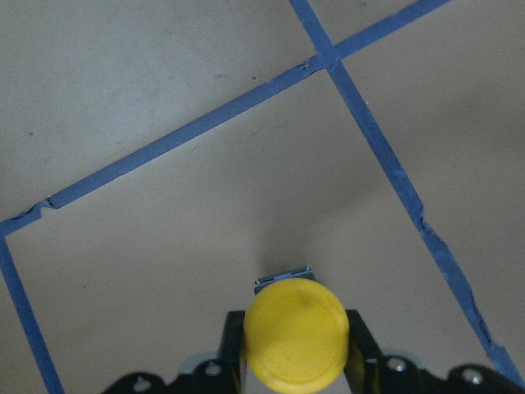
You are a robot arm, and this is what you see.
The gripper should point straight at the yellow cap. How far must it move in each in-plane direction? Measure in cm.
0.0 centimetres to the right / 1.5 centimetres up

